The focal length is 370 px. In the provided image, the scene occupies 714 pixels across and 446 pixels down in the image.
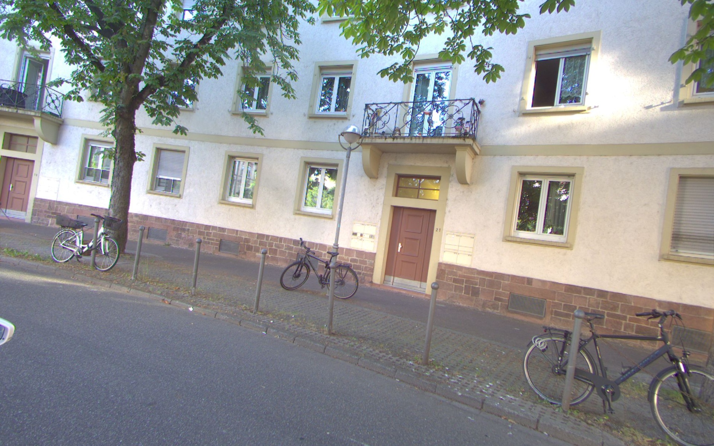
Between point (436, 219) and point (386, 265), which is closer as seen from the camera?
point (436, 219)

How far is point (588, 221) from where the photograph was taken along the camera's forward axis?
8.10m

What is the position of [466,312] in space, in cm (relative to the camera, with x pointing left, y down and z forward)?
(-251, 180, 857)

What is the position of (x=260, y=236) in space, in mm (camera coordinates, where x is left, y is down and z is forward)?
(3239, 111, 12088)

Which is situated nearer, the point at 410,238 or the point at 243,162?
the point at 410,238

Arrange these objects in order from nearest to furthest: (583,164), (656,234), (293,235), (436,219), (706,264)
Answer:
(706,264) → (656,234) → (583,164) → (436,219) → (293,235)

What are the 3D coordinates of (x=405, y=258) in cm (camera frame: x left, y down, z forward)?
(-133, 71, 1043)

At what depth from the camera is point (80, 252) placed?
772cm

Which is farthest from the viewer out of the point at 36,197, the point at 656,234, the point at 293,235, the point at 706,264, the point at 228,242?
the point at 36,197

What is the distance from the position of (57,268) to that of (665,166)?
12441 millimetres

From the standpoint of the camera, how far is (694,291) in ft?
22.9

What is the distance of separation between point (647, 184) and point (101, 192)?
16718mm

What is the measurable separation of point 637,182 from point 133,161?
39.5 ft

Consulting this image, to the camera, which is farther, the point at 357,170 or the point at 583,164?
the point at 357,170

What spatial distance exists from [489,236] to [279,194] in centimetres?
662

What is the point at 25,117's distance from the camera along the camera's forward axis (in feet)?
43.8

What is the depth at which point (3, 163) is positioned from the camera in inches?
556

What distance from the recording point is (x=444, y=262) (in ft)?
31.8

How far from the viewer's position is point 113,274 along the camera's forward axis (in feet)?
24.9

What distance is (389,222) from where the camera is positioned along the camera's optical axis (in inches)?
415

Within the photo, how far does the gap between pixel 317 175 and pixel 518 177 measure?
6.32 metres

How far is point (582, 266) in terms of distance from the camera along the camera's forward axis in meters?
8.04

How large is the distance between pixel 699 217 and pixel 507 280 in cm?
375
